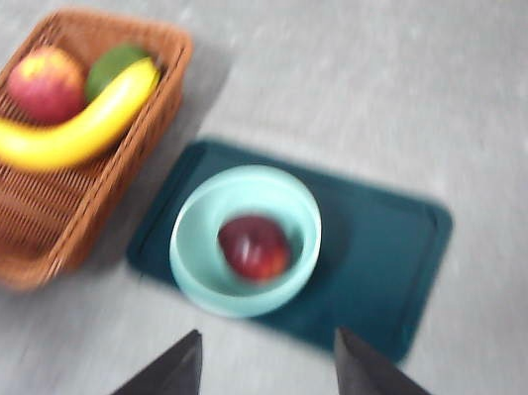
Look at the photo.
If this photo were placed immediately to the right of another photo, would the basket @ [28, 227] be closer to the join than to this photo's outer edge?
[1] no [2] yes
[2]
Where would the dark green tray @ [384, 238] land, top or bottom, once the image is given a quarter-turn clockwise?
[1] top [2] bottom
[2]
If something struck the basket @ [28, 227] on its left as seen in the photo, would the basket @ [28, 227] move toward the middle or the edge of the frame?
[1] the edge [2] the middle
[2]
